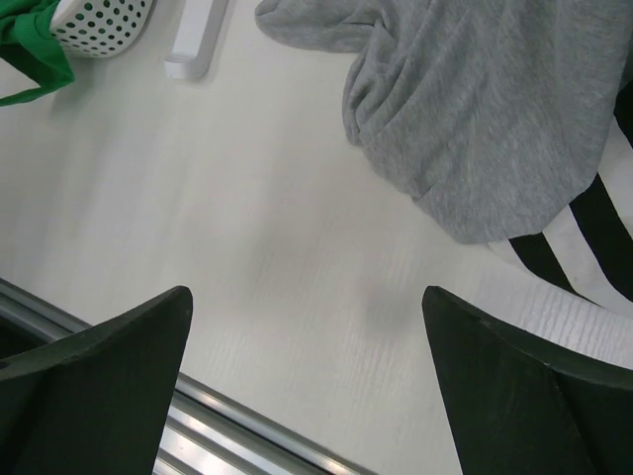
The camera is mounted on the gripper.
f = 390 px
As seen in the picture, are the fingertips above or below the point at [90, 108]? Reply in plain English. The fingertips appear below the point at [90, 108] in the picture.
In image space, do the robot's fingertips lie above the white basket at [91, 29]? No.
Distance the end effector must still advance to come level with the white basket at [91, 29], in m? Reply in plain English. Estimated 0.289 metres.
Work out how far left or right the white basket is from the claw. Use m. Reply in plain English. Best guess: 0.199 metres left.
